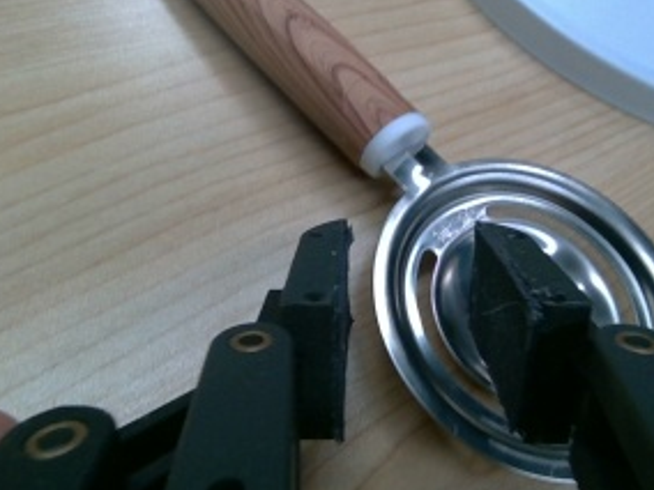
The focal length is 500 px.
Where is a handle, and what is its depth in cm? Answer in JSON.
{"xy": [289, 40], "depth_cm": 12.2}
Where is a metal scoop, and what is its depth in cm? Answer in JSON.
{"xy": [514, 194], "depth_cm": 11.6}
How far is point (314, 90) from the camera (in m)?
0.119
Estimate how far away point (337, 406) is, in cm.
7.6
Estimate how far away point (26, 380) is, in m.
0.091
